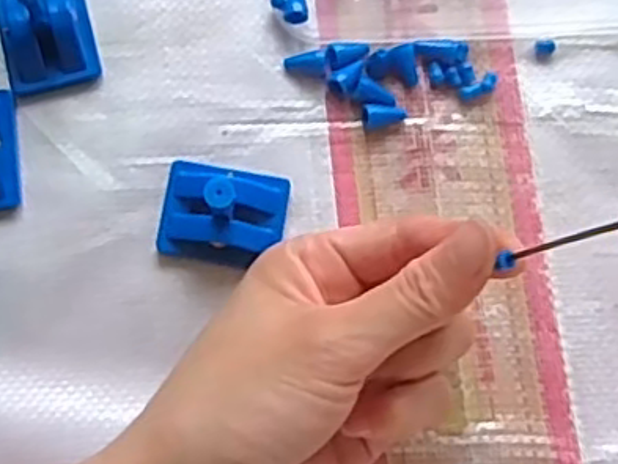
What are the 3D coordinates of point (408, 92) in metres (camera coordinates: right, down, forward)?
(0.037, -0.053, 0.348)

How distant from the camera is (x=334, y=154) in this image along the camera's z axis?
0.34 meters

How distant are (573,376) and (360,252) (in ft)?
0.32

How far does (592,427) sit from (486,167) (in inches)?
3.84

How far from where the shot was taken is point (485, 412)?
33.2 centimetres

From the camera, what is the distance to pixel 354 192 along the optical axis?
1.123 feet

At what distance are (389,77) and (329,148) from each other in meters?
0.04

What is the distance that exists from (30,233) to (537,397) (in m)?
0.19

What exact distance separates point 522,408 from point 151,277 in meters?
0.14

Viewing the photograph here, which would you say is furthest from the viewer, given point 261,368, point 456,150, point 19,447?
point 456,150

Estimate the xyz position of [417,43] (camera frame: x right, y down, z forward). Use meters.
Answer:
(0.041, -0.072, 0.347)

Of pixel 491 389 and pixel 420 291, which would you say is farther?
pixel 491 389

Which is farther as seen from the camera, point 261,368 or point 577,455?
point 577,455

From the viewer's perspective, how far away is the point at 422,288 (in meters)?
0.27

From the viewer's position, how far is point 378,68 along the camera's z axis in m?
0.35

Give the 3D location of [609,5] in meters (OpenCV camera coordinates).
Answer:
(0.116, -0.088, 0.358)

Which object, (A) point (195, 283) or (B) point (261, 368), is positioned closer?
(B) point (261, 368)

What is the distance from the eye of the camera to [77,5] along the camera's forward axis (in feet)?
1.11

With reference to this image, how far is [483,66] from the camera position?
0.35 metres

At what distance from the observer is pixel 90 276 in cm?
32.8

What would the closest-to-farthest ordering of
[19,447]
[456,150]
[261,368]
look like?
1. [261,368]
2. [19,447]
3. [456,150]

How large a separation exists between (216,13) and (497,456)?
190mm

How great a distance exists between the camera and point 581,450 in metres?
0.33
